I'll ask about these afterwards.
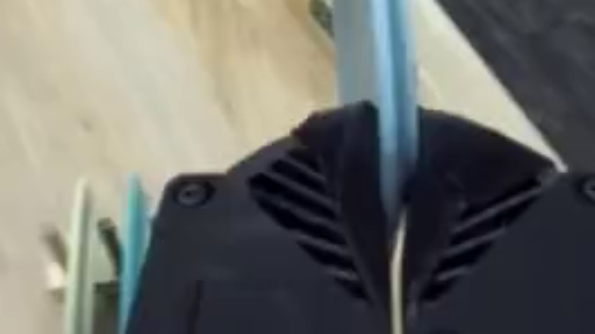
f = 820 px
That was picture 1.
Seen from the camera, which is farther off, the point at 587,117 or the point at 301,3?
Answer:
The point at 587,117
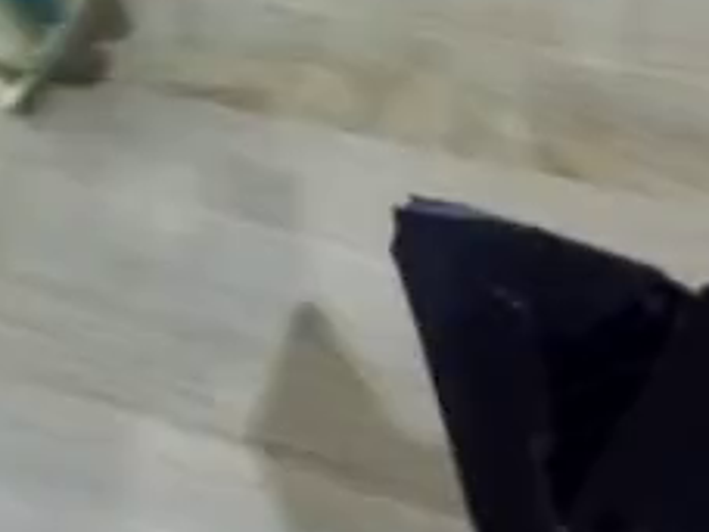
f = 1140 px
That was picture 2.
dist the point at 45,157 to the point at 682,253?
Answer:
~10.3 inches
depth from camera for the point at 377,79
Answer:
~19.0 inches
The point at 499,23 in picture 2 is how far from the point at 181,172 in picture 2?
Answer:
~5.7 inches
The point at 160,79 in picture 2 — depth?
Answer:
~19.3 inches
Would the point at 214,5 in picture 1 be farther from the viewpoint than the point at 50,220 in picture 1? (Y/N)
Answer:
Y
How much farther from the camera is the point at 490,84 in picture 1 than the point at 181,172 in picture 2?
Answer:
3.1 inches
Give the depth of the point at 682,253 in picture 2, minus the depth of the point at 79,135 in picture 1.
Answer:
-3.0 inches
